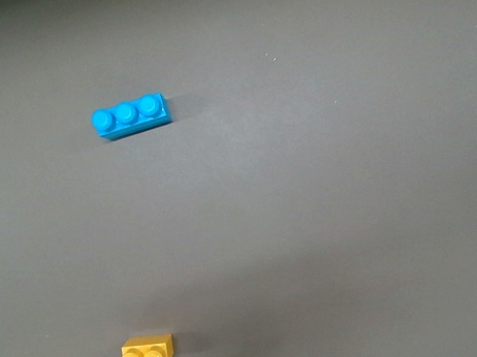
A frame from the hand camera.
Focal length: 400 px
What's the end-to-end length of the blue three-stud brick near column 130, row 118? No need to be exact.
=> Roughly 0.10 metres.
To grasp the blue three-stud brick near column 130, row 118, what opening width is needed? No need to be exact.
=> Roughly 0.04 metres.
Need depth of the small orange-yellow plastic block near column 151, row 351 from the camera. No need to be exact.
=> Roughly 0.53 metres.
